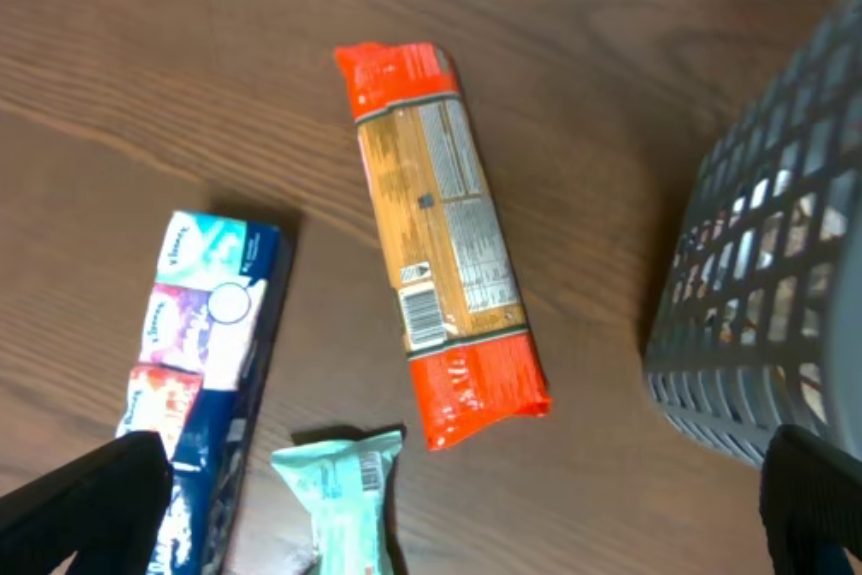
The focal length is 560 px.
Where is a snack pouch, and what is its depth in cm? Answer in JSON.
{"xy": [479, 380], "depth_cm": 37.4}
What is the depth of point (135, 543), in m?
0.089
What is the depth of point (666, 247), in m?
0.429
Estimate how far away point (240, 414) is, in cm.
36.2
